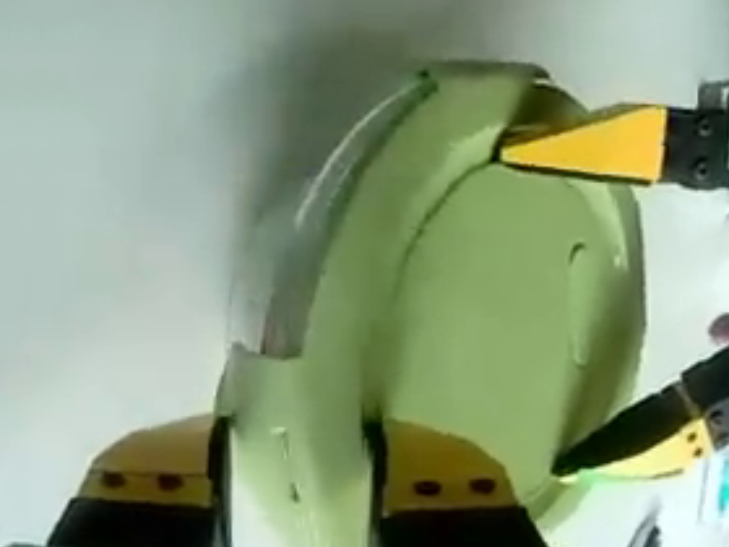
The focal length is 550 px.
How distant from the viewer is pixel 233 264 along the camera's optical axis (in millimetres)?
213

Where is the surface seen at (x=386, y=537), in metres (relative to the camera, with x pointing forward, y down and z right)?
(0.079, 0.042, 0.004)

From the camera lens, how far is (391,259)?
14.7 cm

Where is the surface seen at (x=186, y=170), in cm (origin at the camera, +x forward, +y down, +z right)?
(19.7, -3.8, -6.7)

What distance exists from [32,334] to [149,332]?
44mm

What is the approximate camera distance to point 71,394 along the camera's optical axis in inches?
7.09

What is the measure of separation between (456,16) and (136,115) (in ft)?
0.590

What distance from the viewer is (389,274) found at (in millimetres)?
147

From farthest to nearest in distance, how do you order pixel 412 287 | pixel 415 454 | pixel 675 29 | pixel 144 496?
pixel 675 29, pixel 412 287, pixel 415 454, pixel 144 496

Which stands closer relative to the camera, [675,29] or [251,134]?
[251,134]

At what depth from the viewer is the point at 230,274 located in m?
0.212

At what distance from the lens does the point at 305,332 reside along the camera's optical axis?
129 mm

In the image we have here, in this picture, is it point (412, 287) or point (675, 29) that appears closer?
point (412, 287)

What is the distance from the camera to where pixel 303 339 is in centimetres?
12.9

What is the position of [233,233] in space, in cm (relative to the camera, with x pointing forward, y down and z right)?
(21.1, -1.5, -5.1)

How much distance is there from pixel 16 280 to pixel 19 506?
0.091 m

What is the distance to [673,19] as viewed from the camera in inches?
17.53

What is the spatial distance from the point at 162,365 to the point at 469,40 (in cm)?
22.4

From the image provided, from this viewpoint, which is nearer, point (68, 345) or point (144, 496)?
point (144, 496)

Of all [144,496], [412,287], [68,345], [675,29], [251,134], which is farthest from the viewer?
[675,29]

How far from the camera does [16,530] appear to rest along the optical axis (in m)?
0.169

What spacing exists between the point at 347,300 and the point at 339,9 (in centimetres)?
15.6

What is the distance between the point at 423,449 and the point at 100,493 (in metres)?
0.060
